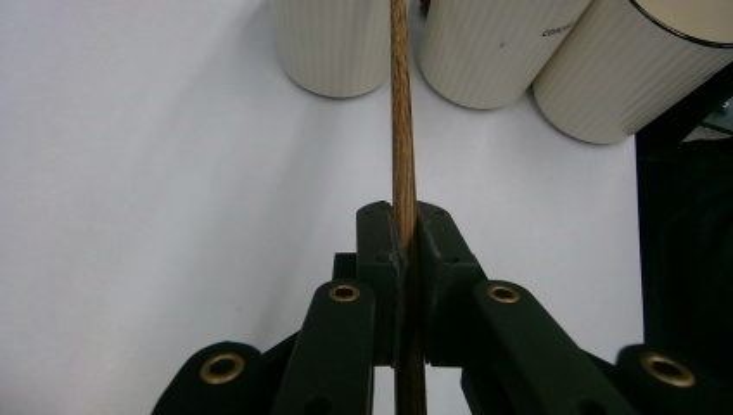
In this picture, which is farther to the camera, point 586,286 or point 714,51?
point 586,286

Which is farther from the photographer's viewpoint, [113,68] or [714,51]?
[113,68]

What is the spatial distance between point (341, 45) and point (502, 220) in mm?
147

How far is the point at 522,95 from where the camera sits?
0.284 metres

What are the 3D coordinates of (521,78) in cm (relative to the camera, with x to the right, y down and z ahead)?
(10.2, -8.5, 24.6)

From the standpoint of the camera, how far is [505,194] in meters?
0.250

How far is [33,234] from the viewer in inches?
8.31

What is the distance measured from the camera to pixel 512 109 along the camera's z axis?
0.278 metres

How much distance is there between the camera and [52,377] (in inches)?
7.27

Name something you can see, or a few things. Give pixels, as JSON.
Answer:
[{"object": "wooden stick", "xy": [401, 111]}]

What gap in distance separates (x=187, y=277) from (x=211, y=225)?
32mm

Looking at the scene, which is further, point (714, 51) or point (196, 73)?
point (196, 73)

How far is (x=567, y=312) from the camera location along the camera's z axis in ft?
0.727

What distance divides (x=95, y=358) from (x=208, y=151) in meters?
0.130

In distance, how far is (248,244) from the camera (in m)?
0.220

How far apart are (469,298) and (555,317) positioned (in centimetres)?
17.9

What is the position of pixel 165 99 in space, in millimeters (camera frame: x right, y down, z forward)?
(-137, -74, 254)

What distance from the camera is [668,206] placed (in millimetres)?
340
